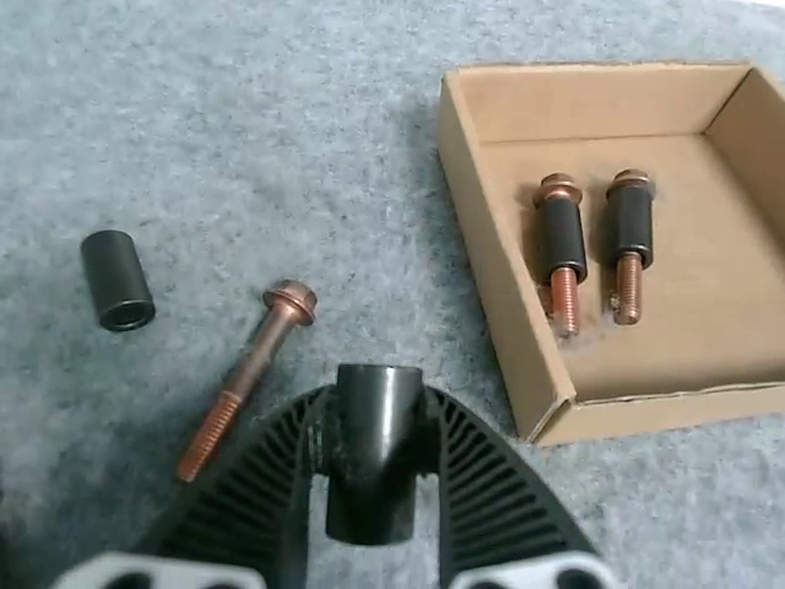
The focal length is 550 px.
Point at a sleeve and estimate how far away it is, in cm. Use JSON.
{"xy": [115, 281], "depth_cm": 18.8}
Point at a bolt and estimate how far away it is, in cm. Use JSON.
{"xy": [244, 381], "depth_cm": 18.0}
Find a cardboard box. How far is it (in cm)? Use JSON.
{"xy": [491, 244], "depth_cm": 19.4}
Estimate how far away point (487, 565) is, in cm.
8.0
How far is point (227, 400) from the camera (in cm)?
17.6
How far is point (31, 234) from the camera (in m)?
0.210
